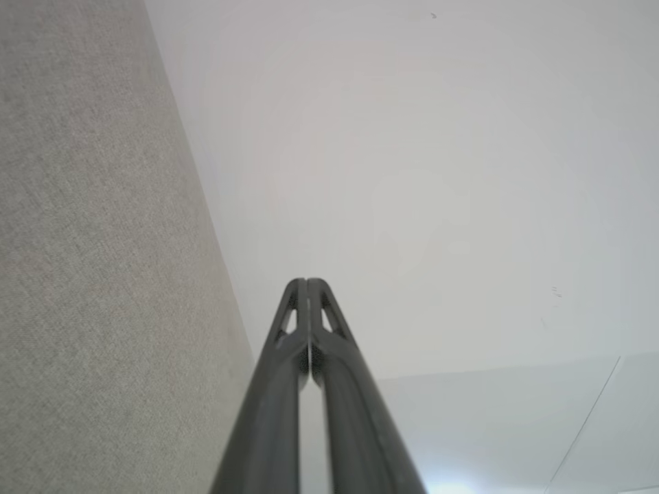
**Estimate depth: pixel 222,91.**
509mm

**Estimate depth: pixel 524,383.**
856mm

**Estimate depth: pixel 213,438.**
316mm

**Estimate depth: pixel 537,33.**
452mm

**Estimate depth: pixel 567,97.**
493mm

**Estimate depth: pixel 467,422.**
952mm

